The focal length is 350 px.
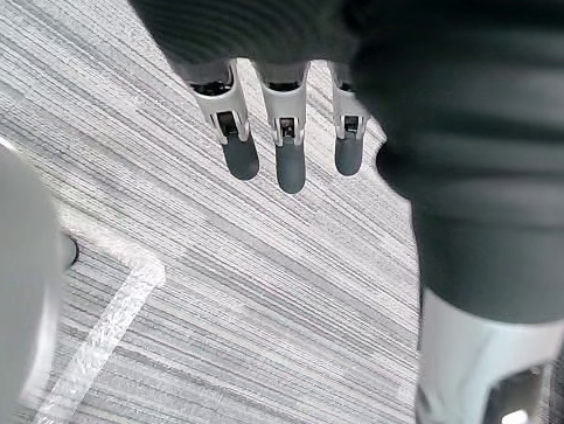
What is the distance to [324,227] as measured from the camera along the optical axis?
659 mm

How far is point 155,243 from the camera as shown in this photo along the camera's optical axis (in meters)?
0.543

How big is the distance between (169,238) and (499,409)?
0.530 metres

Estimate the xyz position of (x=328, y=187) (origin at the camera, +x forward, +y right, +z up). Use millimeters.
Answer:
(672, 92, 47)

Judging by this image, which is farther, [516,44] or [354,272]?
[354,272]

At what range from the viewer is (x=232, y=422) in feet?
1.814

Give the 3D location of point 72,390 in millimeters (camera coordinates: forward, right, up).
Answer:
(478, -274, -237)

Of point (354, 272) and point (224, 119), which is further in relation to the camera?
point (354, 272)

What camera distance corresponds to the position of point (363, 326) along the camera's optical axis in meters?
0.669

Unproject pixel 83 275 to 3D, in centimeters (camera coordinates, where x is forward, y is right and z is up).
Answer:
(50.0, -26.8, -8.7)

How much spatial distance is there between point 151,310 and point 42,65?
36.6 cm

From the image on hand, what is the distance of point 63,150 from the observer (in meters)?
0.513

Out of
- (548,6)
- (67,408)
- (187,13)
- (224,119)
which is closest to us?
(548,6)

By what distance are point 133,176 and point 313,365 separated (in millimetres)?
434

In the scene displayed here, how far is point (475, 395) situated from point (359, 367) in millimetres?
651

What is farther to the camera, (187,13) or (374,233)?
(374,233)

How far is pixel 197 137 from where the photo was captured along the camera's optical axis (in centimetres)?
58.8

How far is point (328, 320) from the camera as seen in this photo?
64.0cm

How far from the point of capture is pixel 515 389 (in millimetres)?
65

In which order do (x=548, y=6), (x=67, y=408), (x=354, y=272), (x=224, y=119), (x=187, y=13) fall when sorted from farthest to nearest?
1. (x=354, y=272)
2. (x=67, y=408)
3. (x=224, y=119)
4. (x=187, y=13)
5. (x=548, y=6)

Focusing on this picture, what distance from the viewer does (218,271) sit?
0.574 m

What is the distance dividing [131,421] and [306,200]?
435 mm
